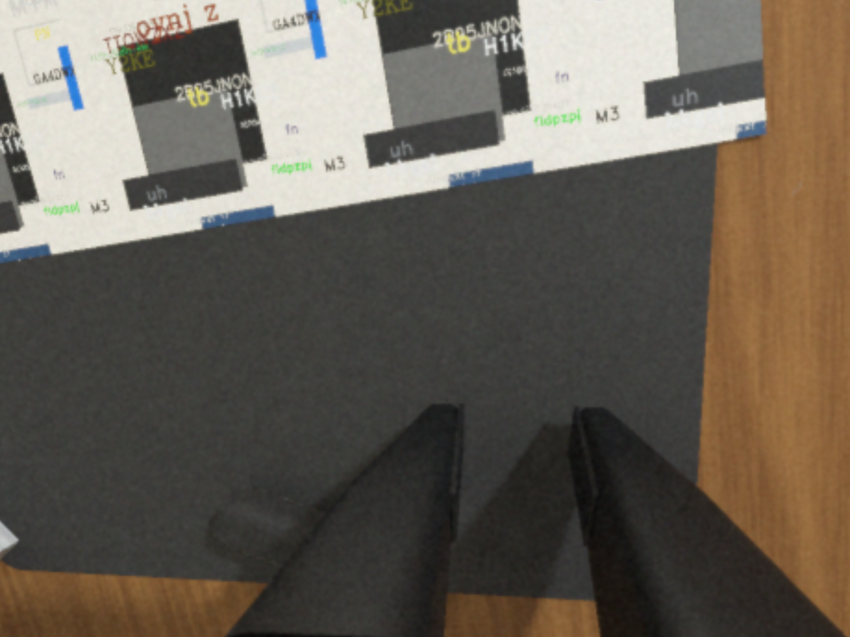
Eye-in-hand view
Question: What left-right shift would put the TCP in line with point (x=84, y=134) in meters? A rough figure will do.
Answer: 0.12 left

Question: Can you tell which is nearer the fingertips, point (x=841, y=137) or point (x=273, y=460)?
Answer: point (x=273, y=460)

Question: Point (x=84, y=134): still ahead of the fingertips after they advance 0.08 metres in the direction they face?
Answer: nope

